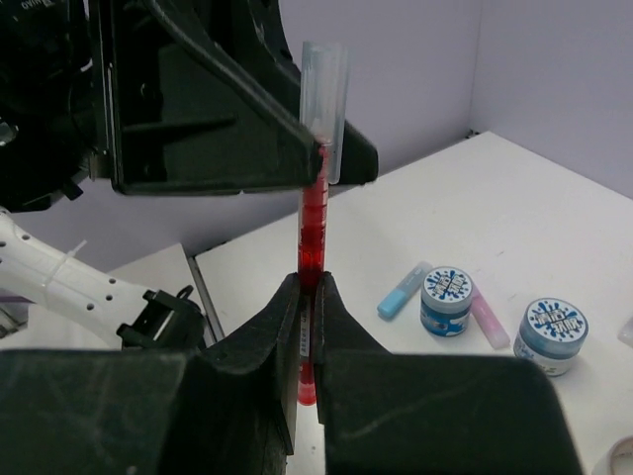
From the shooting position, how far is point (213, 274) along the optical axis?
66.7 centimetres

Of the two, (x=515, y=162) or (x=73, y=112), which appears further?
(x=515, y=162)

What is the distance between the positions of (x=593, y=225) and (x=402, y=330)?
37.5 cm

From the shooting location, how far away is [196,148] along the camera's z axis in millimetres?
142

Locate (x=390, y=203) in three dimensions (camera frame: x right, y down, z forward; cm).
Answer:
(12.4, -6.0, 74.1)

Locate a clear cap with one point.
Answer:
[324, 91]

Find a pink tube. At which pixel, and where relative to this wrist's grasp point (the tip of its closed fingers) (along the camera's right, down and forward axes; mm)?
(488, 319), offset (222, 93, 363)

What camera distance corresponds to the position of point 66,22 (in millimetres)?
192

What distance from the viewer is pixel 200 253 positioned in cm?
75.5

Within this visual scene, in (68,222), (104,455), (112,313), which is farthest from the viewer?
(68,222)

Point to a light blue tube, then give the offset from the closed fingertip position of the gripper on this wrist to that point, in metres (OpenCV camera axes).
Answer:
[404, 290], offset (0.120, 0.062, 0.414)

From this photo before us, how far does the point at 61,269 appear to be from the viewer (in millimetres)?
402

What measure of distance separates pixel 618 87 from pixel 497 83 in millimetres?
248

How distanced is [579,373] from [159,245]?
677 millimetres

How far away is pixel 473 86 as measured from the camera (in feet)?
2.89

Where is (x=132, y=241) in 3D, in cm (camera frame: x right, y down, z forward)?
(-34.4, 1.3, 68.8)

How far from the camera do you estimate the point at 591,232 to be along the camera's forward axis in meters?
0.61

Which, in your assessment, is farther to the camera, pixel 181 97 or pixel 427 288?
pixel 427 288

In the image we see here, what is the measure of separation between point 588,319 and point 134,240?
0.72 m

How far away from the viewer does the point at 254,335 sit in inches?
3.43
